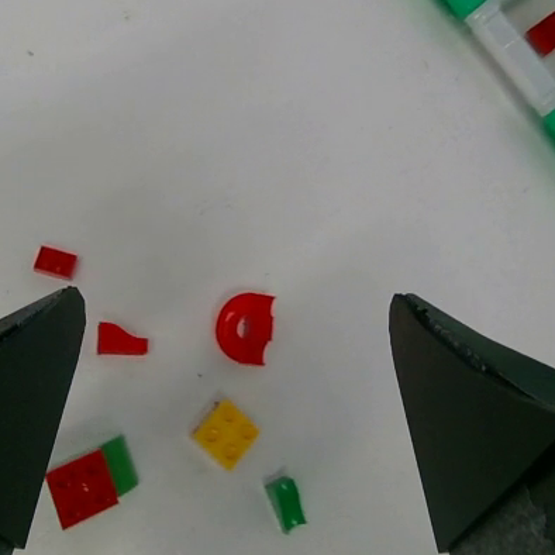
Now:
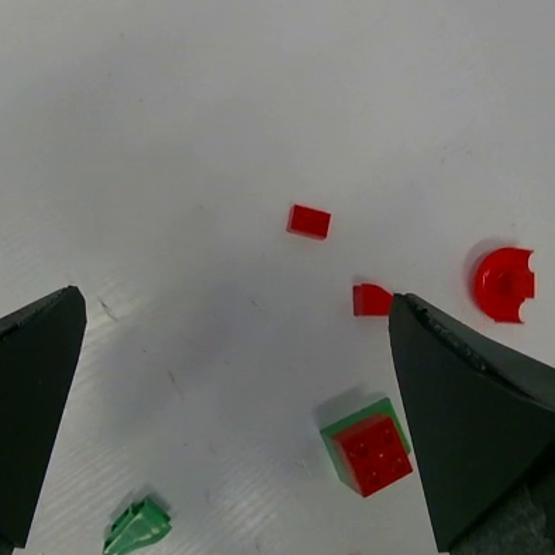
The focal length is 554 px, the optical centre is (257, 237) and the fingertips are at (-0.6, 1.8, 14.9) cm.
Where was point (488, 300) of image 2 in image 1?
[230, 343]
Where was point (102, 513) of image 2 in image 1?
out of view
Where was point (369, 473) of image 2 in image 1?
[72, 505]
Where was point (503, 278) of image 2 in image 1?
[245, 322]
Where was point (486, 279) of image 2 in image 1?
[228, 323]
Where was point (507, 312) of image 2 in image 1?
[250, 354]
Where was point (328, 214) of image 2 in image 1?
[74, 256]
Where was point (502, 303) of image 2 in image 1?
[244, 346]
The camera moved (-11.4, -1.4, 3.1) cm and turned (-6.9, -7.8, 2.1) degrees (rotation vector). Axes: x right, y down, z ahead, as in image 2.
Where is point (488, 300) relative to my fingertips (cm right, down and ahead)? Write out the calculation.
Match in image 1: (230, 343)
Lens distortion: small
Without the rotation = (230, 343) rotated by (6.9, 7.8, -2.1) degrees = (308, 275)
Shift in x = 308 − 488 = -180 px
Pixels from centre = 308 − 257 = 51 px
Depth = (focal length × move right − pixels from centre × move ahead) / shift = (554 × (-11.4) − 51 × 3.1) / (-180) = (-6315.6 − 158.1) / (-180) = -6473.7 / (-180) = 36.0 cm
Right of the camera = (x − centre x) × depth / focal length = (488 − 257) × 36.0 / 554 = 15.0 cm
Down from the camera = (y − centre y) × depth / focal length = (300 − 237) × 36.0 / 554 = 4.1 cm
From the fingertips = (right, down, depth) − fingertips = (15.0, 4.1, 36.0) − (-0.6, 1.8, 14.9) = (15.6, 2.3, 21.1) cm
If I closed now, would that point be between the fingertips? no
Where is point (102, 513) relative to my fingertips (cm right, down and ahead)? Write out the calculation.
Match in image 1: out of view, so can't triangulate
Estimated depth ≈ 29.6 cm
Right of the camera ≈ -8.4 cm
Down from the camera ≈ 14.9 cm
From the fingertips = (right, down, depth) − fingertips = (-8.4, 14.9, 29.6) − (-0.6, 1.8, 14.9) = (-7.8, 13.1, 14.7) cm
If I closed now, would that point be between the fingertips? no
